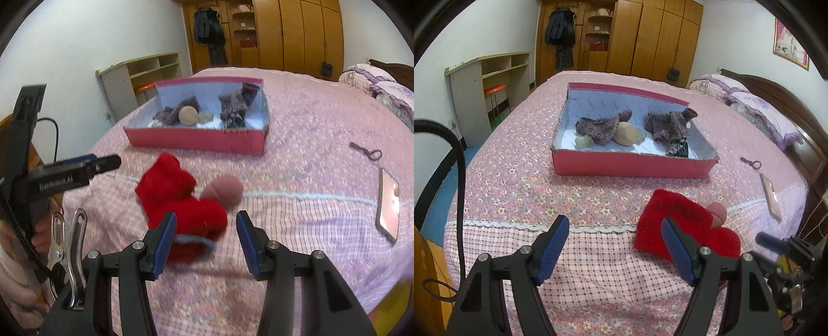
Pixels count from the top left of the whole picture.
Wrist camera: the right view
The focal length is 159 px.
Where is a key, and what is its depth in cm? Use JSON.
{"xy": [750, 162], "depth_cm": 36.0}
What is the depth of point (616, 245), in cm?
16.9
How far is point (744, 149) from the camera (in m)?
0.445
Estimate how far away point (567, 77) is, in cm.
81.8
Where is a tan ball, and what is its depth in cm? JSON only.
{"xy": [626, 132], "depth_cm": 26.8}
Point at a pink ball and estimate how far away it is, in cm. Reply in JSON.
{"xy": [717, 210], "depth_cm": 18.6}
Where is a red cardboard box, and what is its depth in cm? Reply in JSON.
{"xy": [633, 167], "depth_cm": 22.7}
